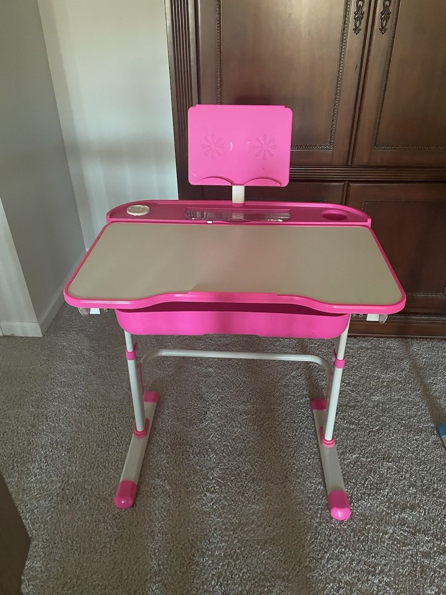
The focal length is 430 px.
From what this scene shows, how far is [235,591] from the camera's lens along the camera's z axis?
43.1 inches

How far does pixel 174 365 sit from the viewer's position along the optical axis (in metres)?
1.83

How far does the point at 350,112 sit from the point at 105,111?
4.02ft

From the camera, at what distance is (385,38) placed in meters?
1.38

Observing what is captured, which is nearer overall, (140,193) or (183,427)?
(183,427)

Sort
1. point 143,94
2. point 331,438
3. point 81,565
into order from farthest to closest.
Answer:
point 143,94 → point 331,438 → point 81,565

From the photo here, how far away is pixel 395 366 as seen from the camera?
183cm

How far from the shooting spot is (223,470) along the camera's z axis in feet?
4.57

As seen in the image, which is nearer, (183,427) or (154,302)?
(154,302)

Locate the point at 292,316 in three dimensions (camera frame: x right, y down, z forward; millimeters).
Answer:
(169, 46, 1035)

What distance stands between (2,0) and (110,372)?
152cm

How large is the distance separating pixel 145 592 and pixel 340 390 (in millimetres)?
987

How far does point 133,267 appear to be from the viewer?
3.37ft

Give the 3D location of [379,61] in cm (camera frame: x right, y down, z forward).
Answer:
(52, -79, 142)

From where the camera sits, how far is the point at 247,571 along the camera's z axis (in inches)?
44.7

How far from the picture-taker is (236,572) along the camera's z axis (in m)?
1.13

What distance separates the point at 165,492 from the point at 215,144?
107cm

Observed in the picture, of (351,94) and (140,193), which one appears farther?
(140,193)

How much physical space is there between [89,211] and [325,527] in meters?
1.95

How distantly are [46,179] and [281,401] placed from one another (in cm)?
149

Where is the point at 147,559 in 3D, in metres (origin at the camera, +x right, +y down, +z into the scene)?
(-0.21, 0.72, 1.16)

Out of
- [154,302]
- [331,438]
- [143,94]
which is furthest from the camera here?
[143,94]

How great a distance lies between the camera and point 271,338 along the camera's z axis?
78.2 inches
